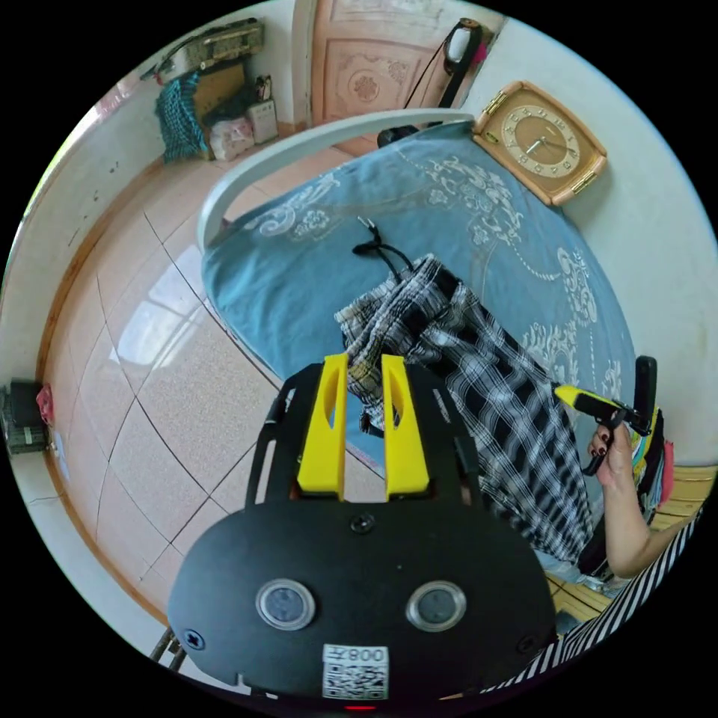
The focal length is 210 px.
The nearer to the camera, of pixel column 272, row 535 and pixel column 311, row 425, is pixel column 272, row 535.
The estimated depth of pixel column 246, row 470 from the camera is 0.525 meters.
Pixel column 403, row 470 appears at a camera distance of 0.066 meters.
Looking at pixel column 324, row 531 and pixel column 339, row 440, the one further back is pixel column 339, row 440.
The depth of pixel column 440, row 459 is 0.069 meters.
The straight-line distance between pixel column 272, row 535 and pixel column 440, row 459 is 0.060 meters.
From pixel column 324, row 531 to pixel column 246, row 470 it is 0.649 meters.
